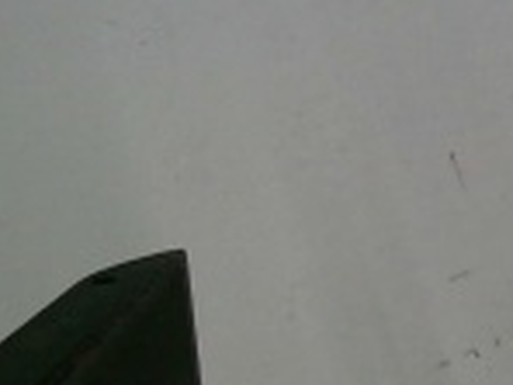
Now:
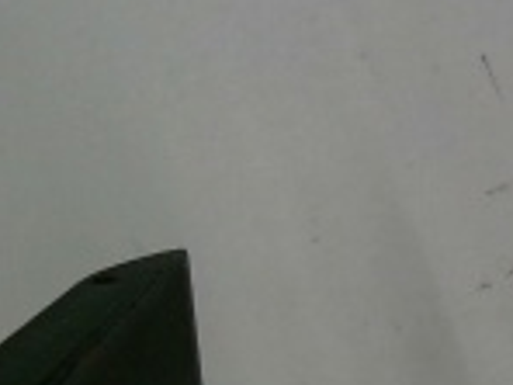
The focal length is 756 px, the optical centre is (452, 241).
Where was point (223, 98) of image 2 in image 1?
[213, 183]
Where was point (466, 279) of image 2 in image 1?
[427, 356]
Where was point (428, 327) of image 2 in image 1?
out of view
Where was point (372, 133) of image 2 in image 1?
[348, 220]
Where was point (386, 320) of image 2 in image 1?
out of view
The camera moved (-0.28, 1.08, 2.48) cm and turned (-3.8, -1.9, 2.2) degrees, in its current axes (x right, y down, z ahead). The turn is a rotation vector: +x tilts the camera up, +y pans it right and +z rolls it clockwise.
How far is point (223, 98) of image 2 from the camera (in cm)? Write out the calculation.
Same point in image 1: (213, 183)
Lens distortion: small
With the camera's turn undone = (213, 183) rotated by (3.8, 1.9, -2.2) degrees = (236, 142)
Parallax in y = 142 - 98 = 44 px
Pixels from centre = 142 - 241 = -99 px
Depth = (focal length * move down - pixels from centre * move ahead) / parallax = (756 * 1.08 - (-99) * 2.48) / 44 = (816.48 - (-245.52)) / 44 = 1062 / 44 = 24.1 cm
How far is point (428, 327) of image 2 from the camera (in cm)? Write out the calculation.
Same point in image 1: out of view, so can't triangulate
Estimated depth: about 23.3 cm
